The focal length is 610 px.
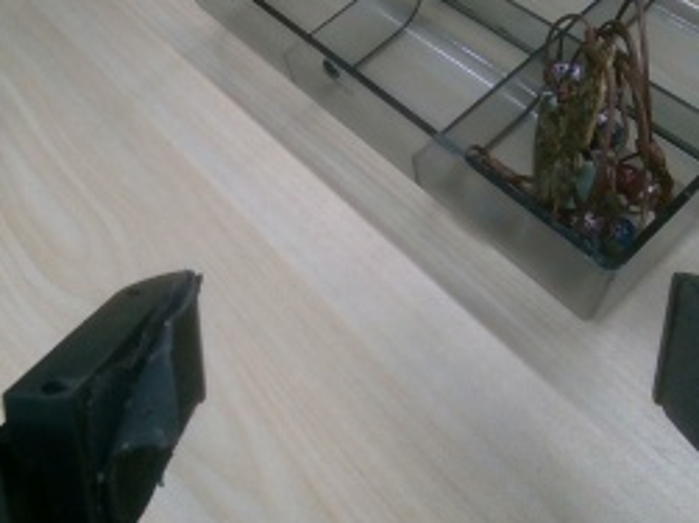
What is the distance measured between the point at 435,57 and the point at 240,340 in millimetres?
118

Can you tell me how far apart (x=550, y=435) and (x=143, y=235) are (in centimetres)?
14.0

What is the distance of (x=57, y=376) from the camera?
66 mm

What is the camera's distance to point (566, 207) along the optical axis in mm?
158

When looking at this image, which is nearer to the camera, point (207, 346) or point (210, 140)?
point (207, 346)

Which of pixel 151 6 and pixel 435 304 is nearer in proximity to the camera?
pixel 435 304

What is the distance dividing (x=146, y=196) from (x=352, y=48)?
0.291 feet

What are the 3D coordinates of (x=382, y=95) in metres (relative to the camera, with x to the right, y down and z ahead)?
(0.008, -0.041, 0.151)

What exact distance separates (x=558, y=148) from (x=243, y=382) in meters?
0.109

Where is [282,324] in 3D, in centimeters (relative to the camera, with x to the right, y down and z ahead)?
(-1.9, 1.8, 17.9)

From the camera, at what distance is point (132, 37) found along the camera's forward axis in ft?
0.815

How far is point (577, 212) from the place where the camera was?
155 millimetres

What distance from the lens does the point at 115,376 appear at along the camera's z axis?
71 mm

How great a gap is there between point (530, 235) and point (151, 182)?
13.4 centimetres

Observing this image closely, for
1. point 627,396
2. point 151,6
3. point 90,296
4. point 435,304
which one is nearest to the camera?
point 627,396

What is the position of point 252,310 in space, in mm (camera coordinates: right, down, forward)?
(-29, 15, 182)

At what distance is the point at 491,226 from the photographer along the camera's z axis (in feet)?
0.522

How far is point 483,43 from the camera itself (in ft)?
0.686

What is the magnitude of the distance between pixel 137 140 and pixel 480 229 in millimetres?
129

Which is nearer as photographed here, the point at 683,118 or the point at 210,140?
the point at 683,118

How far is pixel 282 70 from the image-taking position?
21.0 centimetres

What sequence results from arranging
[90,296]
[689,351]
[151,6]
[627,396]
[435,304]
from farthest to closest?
[151,6] > [90,296] > [435,304] > [627,396] > [689,351]

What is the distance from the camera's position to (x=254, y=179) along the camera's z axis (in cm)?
20.4
